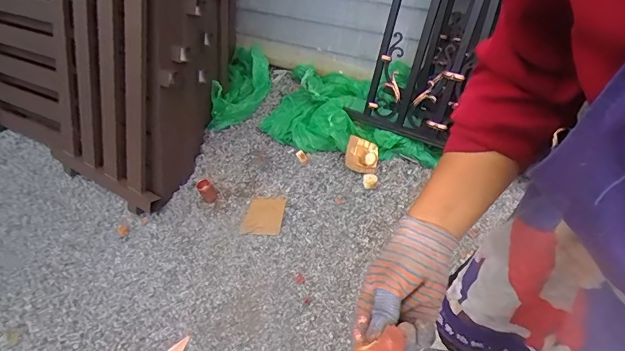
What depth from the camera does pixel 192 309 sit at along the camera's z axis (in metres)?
1.20

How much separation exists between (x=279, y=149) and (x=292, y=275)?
1.866ft

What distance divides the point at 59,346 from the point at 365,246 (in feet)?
3.25

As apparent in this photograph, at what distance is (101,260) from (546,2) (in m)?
1.43

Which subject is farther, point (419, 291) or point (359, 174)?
point (359, 174)

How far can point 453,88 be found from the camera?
134.0cm

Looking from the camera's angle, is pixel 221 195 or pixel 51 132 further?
pixel 51 132

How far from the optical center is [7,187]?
1505 mm

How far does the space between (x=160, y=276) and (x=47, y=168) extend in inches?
29.30

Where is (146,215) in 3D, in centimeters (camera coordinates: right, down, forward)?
(-61.7, 15.0, 141.6)

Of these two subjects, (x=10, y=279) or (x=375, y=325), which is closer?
(x=375, y=325)

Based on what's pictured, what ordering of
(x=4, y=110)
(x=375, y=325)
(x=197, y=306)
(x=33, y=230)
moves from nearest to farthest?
(x=375, y=325)
(x=197, y=306)
(x=33, y=230)
(x=4, y=110)

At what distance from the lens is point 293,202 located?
4.628 ft

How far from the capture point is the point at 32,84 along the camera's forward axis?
1.55 meters

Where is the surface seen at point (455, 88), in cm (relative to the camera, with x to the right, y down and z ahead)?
(50.4, -30.7, 133.8)

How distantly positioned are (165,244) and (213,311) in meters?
0.32

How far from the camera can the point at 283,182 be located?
1.48 m

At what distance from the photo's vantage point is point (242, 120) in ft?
5.63

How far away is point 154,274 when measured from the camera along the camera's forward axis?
127.7 cm

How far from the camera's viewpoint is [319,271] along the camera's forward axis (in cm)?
122.9

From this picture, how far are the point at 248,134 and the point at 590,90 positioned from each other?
1518 millimetres

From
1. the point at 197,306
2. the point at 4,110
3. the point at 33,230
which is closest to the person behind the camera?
the point at 197,306

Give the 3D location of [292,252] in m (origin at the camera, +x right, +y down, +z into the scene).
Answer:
(-0.066, 0.261, 1.280)
